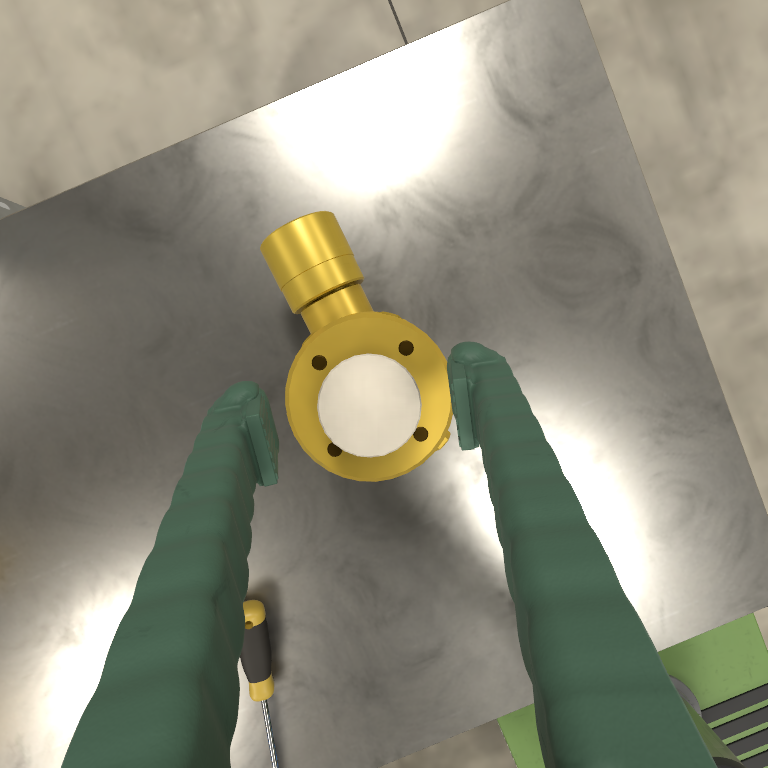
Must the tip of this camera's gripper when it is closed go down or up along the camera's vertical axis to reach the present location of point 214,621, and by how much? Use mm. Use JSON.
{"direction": "down", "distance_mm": 38}

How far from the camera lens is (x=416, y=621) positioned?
1.725 feet

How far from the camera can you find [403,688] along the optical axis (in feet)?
1.743

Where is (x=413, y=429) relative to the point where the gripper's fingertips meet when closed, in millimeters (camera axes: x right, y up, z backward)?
(26, -14, -13)

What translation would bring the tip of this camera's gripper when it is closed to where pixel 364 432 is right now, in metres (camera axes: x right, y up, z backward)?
(0.001, -0.015, -0.013)

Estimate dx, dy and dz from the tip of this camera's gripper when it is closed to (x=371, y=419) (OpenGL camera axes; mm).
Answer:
(4, -8, -13)

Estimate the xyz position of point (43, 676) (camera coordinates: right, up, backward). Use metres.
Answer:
(-0.369, -0.317, -0.522)

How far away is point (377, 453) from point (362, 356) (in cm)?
5.0

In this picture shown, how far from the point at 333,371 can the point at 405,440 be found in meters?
0.051

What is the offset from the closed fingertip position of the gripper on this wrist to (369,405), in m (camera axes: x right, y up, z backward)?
(0.003, -0.001, -0.012)

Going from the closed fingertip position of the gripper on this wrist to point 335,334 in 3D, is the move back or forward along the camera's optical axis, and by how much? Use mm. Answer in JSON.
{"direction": "forward", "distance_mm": 43}

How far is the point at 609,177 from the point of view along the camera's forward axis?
49.5 centimetres

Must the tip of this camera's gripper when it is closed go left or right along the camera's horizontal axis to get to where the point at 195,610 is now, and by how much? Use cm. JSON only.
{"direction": "left", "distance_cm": 2.6}

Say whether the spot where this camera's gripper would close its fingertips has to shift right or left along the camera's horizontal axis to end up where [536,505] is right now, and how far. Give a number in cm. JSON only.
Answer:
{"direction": "right", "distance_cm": 4.5}

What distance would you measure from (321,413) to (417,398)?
0.049 metres

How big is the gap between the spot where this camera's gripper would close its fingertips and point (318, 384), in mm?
53

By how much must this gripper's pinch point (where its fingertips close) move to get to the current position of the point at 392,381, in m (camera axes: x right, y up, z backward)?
(0.015, 0.011, -0.011)

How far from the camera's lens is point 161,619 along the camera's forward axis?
9.3 centimetres

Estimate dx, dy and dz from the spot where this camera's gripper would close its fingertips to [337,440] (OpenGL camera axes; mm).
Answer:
(-13, -19, -13)

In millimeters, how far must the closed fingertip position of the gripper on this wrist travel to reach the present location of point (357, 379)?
16
